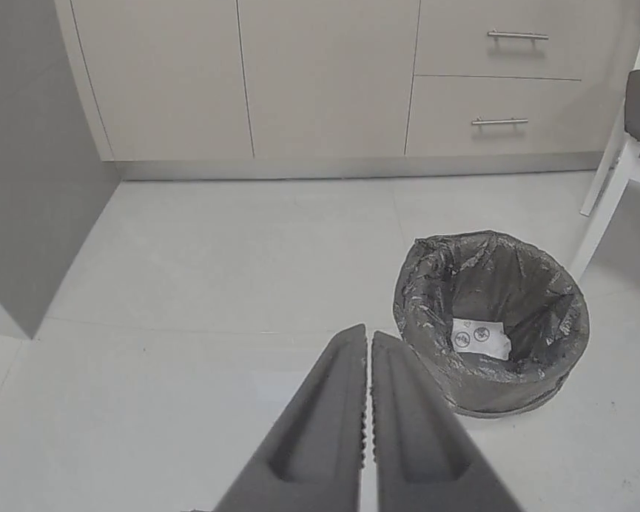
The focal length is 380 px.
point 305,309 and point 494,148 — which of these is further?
point 494,148

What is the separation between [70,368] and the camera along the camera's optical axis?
0.676 m

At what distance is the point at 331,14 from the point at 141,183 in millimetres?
717

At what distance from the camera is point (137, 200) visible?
3.284 feet

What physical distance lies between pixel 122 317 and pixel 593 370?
2.978 ft

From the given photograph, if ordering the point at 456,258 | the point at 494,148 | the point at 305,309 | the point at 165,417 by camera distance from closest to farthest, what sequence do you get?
the point at 456,258 → the point at 165,417 → the point at 305,309 → the point at 494,148

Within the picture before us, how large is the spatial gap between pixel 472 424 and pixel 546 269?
284 millimetres

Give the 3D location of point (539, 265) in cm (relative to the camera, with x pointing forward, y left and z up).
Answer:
(51.7, -31.7, -2.8)

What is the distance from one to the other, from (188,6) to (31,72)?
349mm

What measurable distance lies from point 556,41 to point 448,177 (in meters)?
0.476

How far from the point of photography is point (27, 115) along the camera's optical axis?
0.624m

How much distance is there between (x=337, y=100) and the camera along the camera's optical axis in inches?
31.60

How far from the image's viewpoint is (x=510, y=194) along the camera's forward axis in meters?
0.973

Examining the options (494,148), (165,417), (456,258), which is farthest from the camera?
(494,148)

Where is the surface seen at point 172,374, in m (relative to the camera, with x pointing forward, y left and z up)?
(0.683, 0.258, -0.218)

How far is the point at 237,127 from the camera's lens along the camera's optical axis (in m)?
0.858

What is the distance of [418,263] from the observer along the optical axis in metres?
0.535

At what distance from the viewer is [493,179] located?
1.025 metres

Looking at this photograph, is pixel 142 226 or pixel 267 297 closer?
pixel 267 297

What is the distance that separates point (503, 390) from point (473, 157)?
73.6 centimetres

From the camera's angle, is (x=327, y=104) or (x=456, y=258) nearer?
(x=456, y=258)

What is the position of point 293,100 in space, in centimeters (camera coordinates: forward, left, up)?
(80.3, 6.4, 34.0)

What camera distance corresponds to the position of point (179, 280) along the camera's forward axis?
0.823 metres
